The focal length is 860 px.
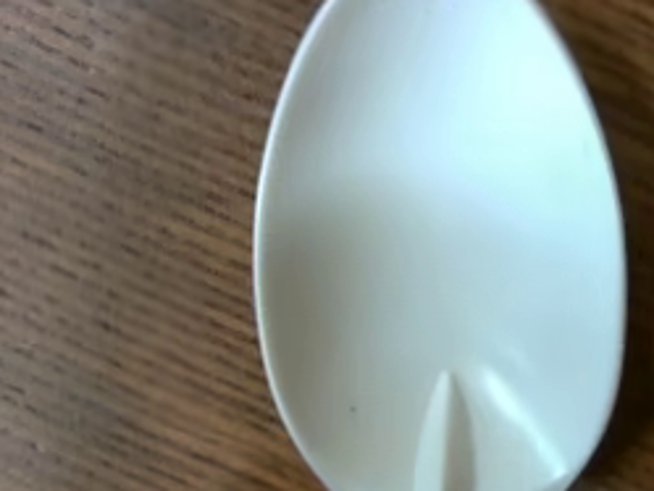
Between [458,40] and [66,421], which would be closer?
[458,40]

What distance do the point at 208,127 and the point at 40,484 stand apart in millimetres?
50

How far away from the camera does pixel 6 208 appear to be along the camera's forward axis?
10.4cm

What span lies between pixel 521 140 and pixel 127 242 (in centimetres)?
4.8

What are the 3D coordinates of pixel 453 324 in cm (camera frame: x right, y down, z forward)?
(1.3, 0.8, 8.3)

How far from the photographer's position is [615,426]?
0.09m

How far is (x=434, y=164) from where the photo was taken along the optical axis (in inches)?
3.16

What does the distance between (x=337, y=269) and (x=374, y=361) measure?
10 millimetres

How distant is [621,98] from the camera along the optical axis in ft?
0.28

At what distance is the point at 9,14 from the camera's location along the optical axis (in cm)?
10.1

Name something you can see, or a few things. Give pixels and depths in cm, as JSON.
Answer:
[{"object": "white spoon", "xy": [445, 337], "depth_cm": 8.3}]

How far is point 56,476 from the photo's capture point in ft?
0.36

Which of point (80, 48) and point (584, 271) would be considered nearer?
point (584, 271)

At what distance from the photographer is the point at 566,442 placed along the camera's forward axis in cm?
8.3

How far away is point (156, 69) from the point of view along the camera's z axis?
3.85 inches

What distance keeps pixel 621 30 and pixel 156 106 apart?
5.1cm

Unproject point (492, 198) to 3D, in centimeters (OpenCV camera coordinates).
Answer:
(1.6, -0.4, 7.9)

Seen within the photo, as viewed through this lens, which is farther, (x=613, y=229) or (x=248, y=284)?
(x=248, y=284)
